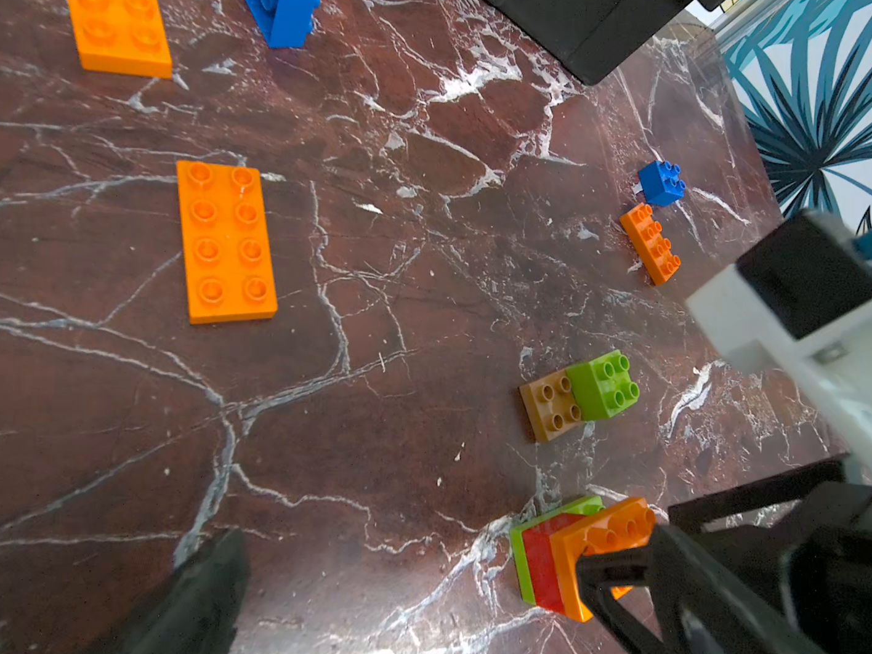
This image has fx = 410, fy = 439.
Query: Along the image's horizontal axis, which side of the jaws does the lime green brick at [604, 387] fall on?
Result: right
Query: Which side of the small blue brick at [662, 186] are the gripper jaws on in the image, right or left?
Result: left
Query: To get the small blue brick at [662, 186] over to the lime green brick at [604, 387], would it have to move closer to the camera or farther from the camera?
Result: closer
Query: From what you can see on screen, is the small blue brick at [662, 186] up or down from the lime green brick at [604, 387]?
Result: up
